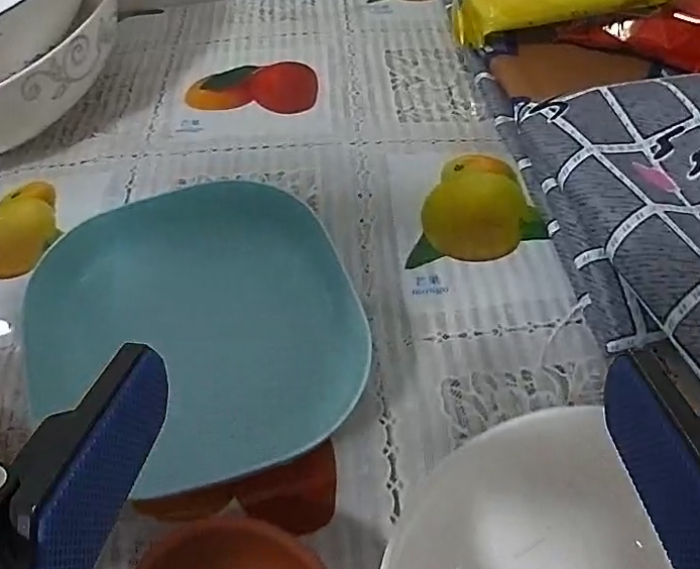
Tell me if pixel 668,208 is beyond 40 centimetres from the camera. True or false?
false
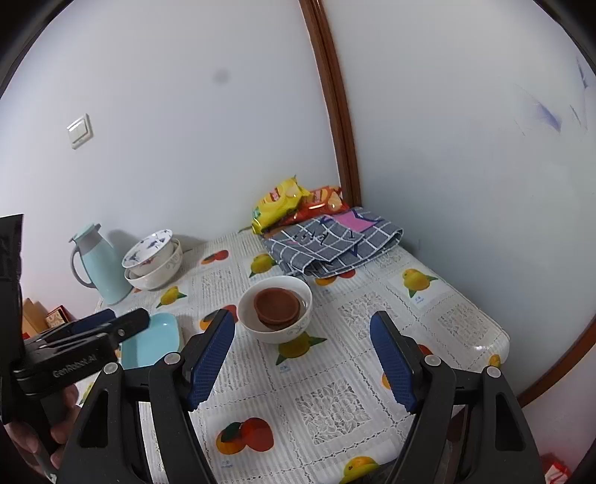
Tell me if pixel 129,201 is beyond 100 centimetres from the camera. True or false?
false
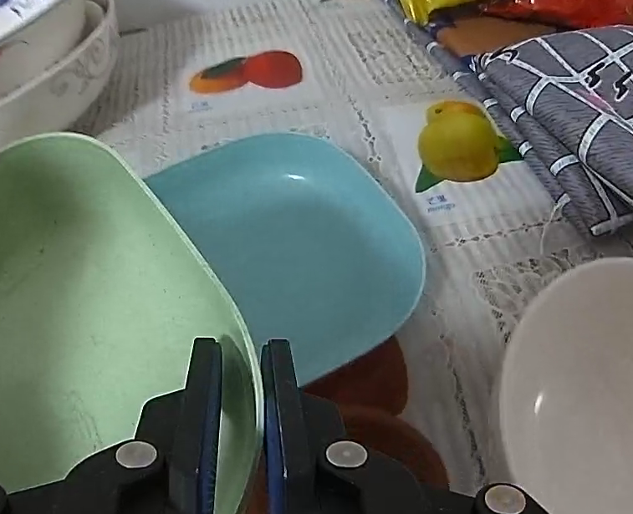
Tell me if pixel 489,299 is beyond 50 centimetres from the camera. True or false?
false
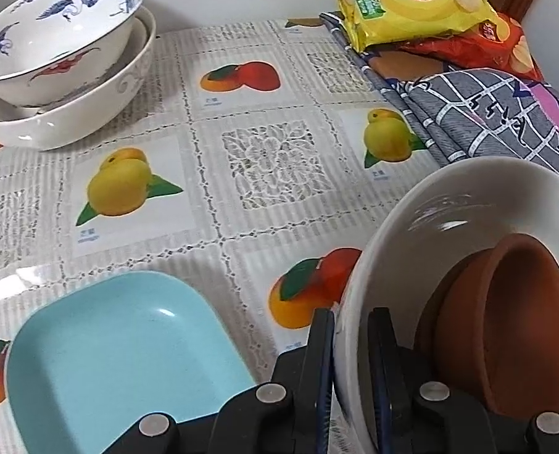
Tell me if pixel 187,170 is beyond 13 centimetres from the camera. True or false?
true
